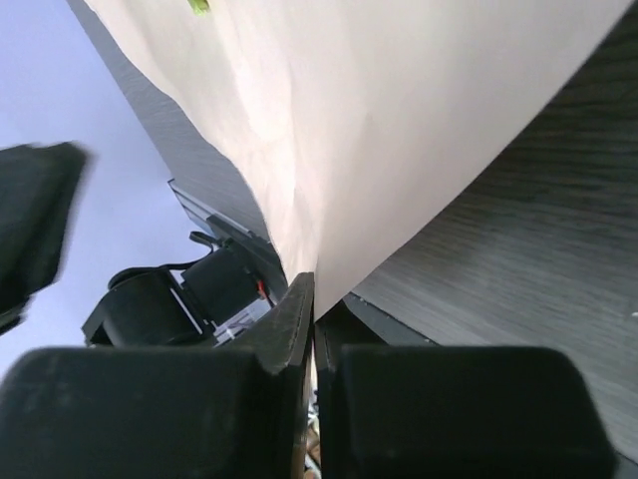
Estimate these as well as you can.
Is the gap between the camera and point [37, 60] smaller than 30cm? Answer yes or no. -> no
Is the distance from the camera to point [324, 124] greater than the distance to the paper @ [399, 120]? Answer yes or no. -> yes
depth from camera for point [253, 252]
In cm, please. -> Approximately 35.7cm.
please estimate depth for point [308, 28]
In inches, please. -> The depth is 4.9in.
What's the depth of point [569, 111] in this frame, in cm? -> Depth: 7.2cm.
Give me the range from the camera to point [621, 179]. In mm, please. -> Roughly 71mm.
